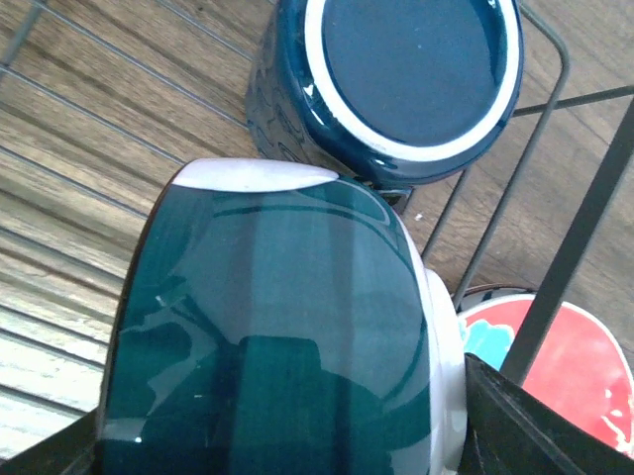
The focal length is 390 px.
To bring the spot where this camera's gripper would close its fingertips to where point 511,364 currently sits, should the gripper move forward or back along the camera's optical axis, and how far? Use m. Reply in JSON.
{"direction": "forward", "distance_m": 0.034}

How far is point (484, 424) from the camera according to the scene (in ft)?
0.246

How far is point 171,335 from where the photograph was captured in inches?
2.49

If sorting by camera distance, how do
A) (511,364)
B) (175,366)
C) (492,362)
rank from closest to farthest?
(175,366) → (511,364) → (492,362)

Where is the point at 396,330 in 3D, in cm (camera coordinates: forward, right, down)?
(7.0, 1.5, 1.7)

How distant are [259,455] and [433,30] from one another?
0.116m

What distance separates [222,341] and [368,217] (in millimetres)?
39

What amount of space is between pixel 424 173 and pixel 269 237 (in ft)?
0.202

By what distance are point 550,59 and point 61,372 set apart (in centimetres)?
35.0

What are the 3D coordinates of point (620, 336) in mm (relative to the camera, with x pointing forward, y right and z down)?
(303, 243, 79)

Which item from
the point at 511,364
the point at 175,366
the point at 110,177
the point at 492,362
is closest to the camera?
the point at 175,366

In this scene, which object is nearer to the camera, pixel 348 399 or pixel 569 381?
pixel 348 399

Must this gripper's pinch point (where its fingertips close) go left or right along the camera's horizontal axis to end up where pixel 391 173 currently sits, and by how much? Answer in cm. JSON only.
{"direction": "right", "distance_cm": 2.1}

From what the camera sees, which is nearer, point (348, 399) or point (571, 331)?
point (348, 399)

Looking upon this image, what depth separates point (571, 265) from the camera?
5.16 inches

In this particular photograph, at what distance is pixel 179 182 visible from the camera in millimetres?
83

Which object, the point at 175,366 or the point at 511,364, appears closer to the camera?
the point at 175,366

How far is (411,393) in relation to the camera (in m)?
0.066

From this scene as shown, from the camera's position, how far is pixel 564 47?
257 millimetres

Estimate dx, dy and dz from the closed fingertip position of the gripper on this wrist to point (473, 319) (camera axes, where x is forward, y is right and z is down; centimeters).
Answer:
(12.3, 8.8, 1.2)

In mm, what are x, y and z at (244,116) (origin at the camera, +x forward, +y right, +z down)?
(205, -38, -65)

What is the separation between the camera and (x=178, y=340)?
6.3 cm

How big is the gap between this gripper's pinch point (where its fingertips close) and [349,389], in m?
0.033

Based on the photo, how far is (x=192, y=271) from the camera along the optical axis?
7.0cm

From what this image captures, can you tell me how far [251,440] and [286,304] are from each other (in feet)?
0.072

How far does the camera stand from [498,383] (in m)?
0.075

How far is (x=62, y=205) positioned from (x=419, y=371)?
18.5cm
